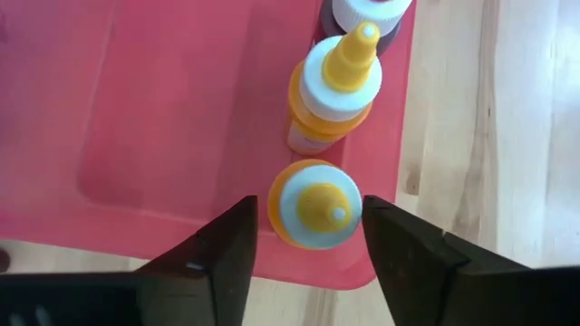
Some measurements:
(1) How far is it from the yellow-capped food coloring bottle located at 314,203 over to the red tray located at 181,118, in cm? No need to be exact. Format: JSON
Solution: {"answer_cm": 13}
(2) State how much farther from the camera the red tray located at 181,118 is than point 335,221. In cm, please. No need to be exact. Format: JSON
Solution: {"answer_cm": 9}
(3) Which is at a greater distance from the camera, the yellow-capped food coloring bottle located at 314,203 or point 15,53? Format: JSON
Solution: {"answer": "point 15,53"}
(4) Please report the distance between the lens and point 144,215. In cm, please. No need to be exact. Format: JSON
Solution: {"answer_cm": 18}
(5) Say whether point 337,105 is located less than 17 centimetres from the camera that shot this. Format: JSON
Solution: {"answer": true}
(6) What's nearer the camera in this picture, point 536,28 or point 496,308? Format: JSON
Solution: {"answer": "point 496,308"}
